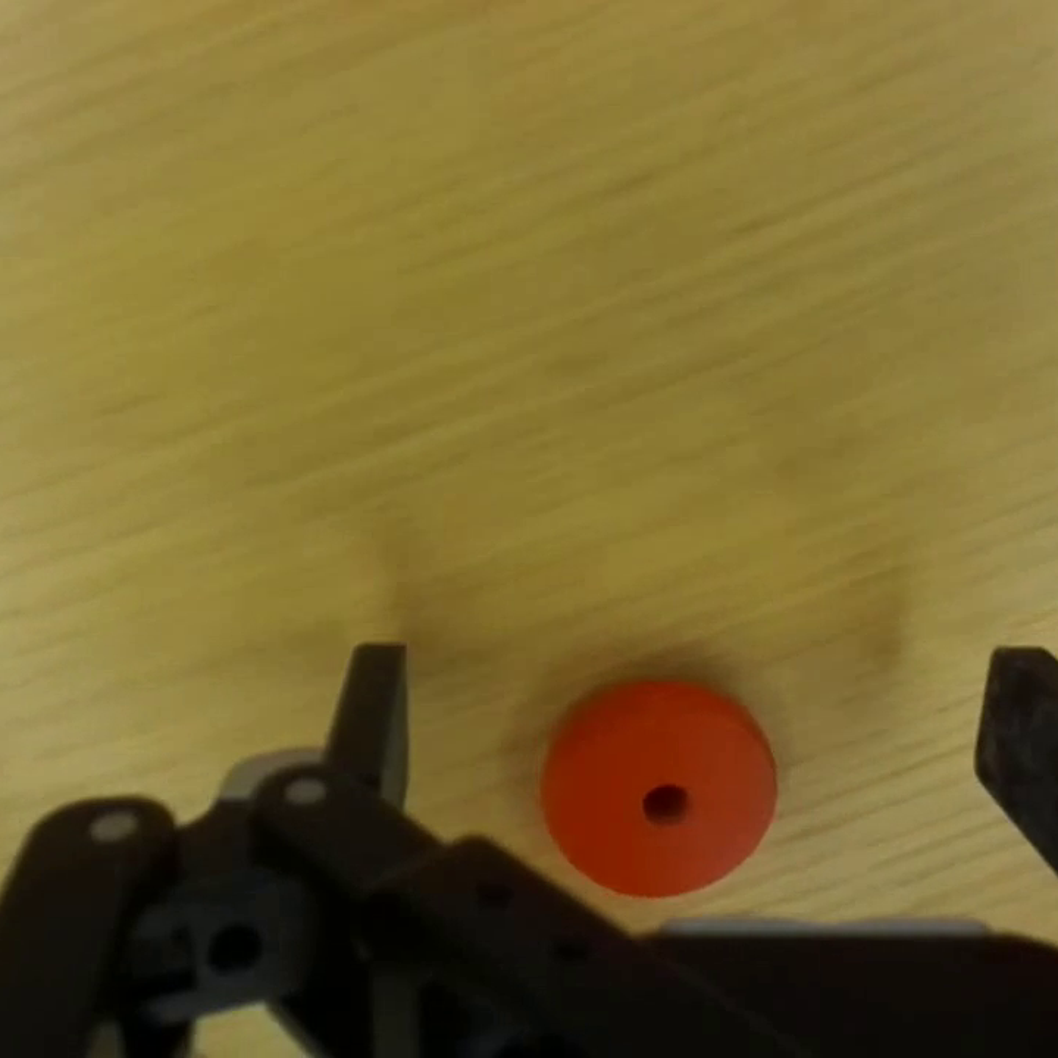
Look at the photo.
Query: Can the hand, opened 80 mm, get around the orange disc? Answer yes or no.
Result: Yes
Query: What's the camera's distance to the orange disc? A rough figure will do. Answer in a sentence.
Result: It's about 170 mm away.
